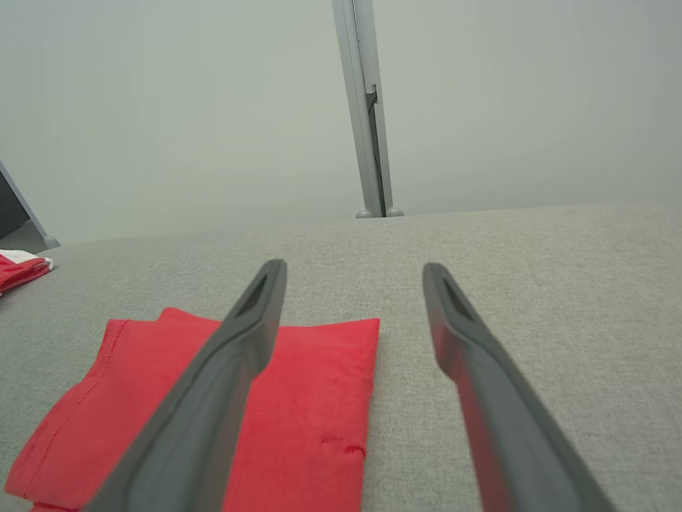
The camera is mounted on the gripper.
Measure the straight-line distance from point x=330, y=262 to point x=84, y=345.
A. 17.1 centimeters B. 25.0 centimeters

B. 25.0 centimeters

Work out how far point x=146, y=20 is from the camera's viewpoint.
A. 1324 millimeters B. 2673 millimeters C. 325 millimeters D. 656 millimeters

D. 656 millimeters

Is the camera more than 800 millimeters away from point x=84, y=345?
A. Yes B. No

B. No

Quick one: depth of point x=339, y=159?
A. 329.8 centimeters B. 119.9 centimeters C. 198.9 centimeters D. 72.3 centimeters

D. 72.3 centimeters

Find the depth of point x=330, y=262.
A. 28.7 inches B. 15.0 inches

B. 15.0 inches

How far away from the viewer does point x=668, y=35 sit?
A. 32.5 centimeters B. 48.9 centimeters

B. 48.9 centimeters

